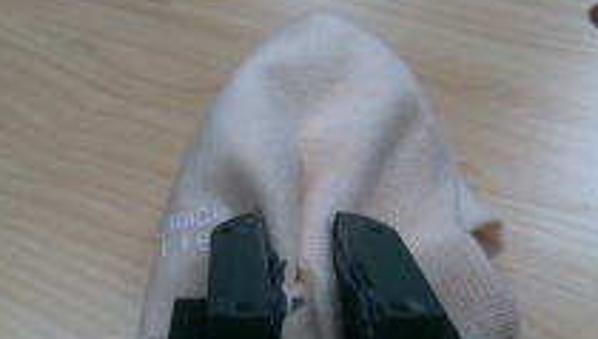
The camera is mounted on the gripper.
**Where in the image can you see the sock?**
x=317, y=106

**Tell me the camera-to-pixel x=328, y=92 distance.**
147mm

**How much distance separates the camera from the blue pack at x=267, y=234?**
I can't see the blue pack here.

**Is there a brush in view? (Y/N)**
N

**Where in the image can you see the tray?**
I don't see any tray in this image.

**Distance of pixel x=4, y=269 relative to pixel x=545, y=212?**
217mm

